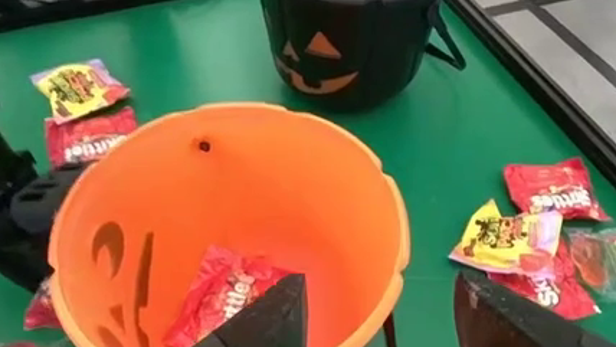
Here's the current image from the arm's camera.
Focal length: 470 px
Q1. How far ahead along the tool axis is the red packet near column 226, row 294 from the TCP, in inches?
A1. 8.1in

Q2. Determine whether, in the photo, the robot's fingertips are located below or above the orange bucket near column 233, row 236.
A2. below

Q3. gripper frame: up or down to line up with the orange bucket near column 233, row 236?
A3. down

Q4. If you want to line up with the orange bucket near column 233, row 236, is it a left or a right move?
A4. left

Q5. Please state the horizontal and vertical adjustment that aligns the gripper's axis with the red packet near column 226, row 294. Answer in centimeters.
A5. 8.9cm to the left and 11.5cm down

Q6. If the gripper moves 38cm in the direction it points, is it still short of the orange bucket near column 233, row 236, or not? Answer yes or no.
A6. no

